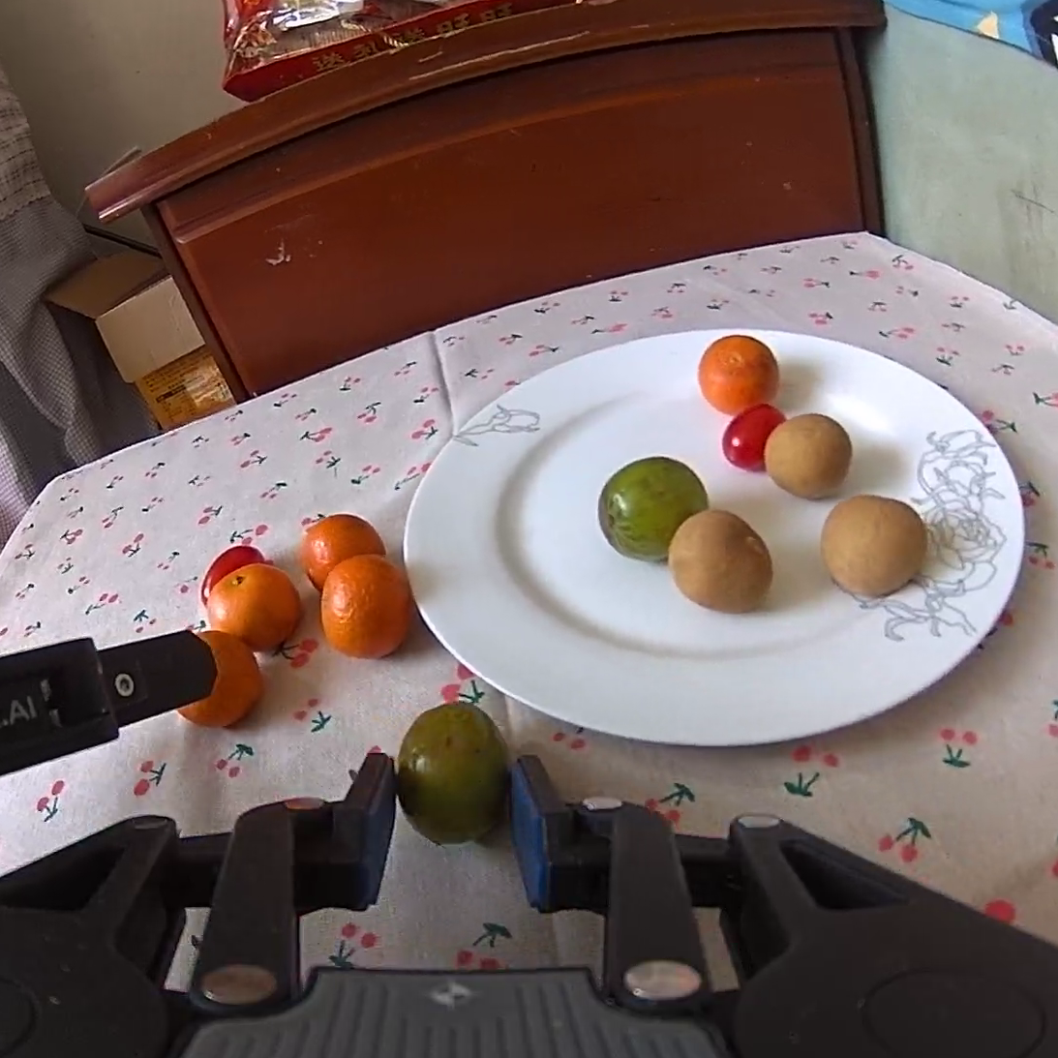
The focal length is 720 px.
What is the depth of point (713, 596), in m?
0.179
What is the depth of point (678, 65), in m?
0.304
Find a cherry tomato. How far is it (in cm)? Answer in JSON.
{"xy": [750, 438], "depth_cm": 21.8}
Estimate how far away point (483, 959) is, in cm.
14.3
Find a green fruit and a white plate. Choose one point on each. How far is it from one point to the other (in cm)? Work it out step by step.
Green fruit: at (452, 770), depth ≈ 13.4 cm
White plate: at (528, 620), depth ≈ 20.0 cm
Offset in the image plane ≈ 3.4 cm
Depth offset = 20.0 − 13.4 = 6.6 cm
Distance = √(offset in the image plane² + depth offset²) = √(3.4² + 6.6²) = 7.4 cm
